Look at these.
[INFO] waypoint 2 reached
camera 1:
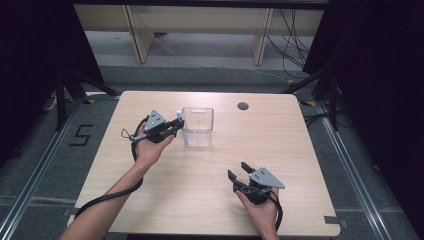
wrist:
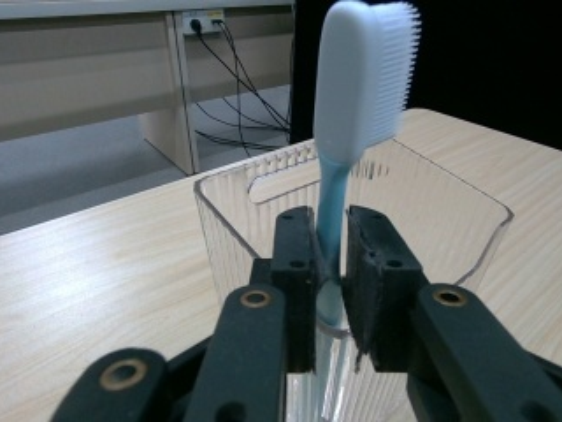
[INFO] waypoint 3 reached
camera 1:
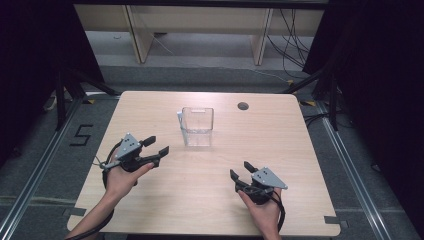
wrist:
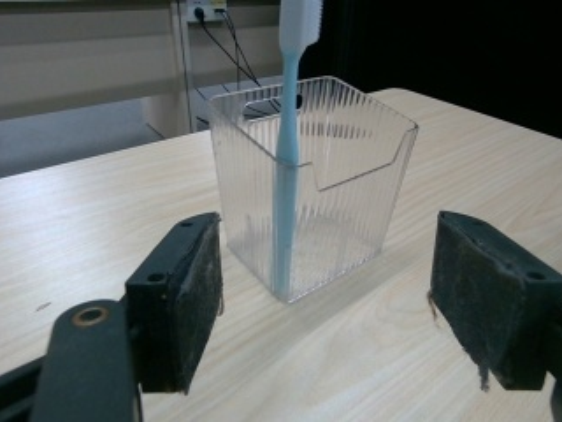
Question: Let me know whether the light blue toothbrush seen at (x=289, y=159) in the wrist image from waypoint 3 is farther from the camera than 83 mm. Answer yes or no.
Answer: Yes

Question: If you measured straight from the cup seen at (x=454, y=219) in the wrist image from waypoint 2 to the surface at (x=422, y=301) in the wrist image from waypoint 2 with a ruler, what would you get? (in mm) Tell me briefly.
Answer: I get 127 mm.

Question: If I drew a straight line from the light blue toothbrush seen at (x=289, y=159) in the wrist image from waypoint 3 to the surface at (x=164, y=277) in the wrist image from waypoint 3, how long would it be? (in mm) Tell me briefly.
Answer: Best guess: 125 mm.

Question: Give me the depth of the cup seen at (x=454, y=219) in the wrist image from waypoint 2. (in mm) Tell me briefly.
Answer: Maybe 179 mm.

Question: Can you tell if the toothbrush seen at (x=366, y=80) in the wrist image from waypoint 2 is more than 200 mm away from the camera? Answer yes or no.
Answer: No

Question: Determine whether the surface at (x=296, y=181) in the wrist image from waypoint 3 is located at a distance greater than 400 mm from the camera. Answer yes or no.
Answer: No

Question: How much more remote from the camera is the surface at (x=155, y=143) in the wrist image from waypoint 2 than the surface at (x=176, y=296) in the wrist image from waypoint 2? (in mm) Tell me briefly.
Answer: It's 1303 mm farther away.

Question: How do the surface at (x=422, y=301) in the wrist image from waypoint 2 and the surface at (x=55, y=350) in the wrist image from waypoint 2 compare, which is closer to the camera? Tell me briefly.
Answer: That would be the surface at (x=422, y=301) in the wrist image from waypoint 2.

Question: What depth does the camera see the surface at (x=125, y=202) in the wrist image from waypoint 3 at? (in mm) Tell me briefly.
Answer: I'd say 343 mm.

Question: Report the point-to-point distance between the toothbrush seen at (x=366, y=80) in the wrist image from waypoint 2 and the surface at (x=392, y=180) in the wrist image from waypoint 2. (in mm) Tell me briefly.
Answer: Looks like 137 mm.

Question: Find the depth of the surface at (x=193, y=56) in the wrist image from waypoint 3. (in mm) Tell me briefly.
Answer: The camera is 1325 mm from the surface at (x=193, y=56) in the wrist image from waypoint 3.

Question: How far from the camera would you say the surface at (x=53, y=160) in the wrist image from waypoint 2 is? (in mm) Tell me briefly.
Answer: 1518 mm.

